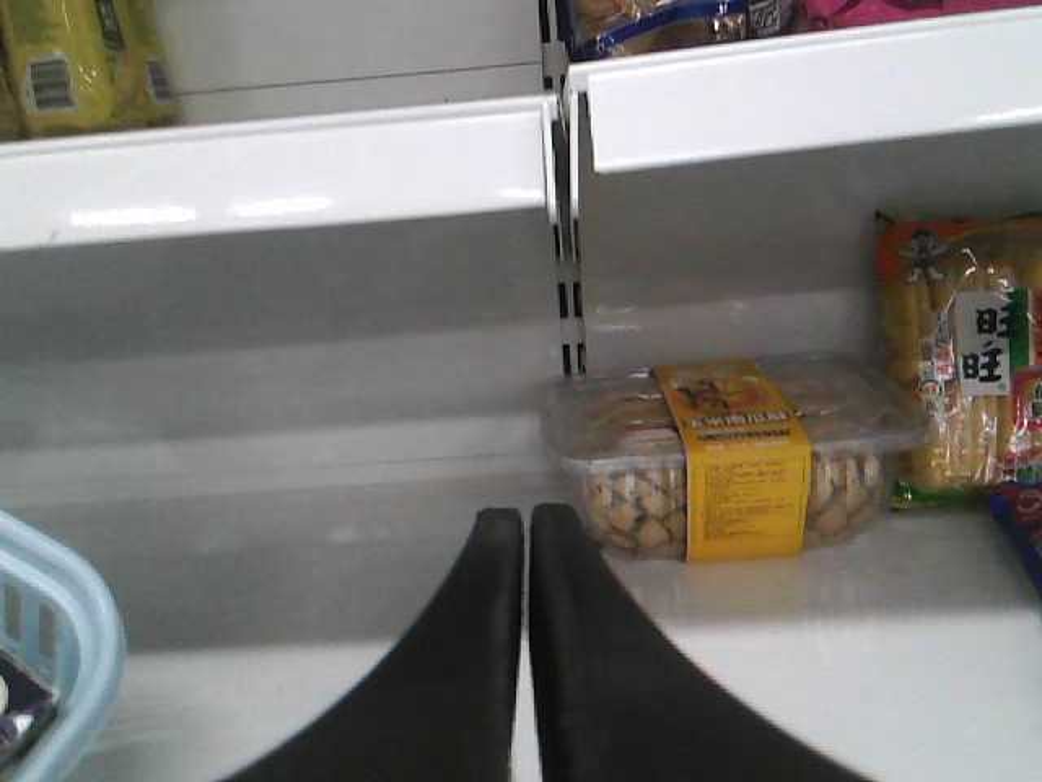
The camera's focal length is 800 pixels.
To centre the yellow label at x=746, y=447 by trimming the frame, which side should I trim, right or left?
(A) right
(B) left
(B)
Is the yellow label at x=746, y=447 neither right of the centre nor in the exact middle of the photo?
(A) yes
(B) no
(B)
A person stands in front of the camera, facing it. Which of their hands, left or right, is nearer to the basket at x=59, y=618?
(A) left
(B) right
(B)
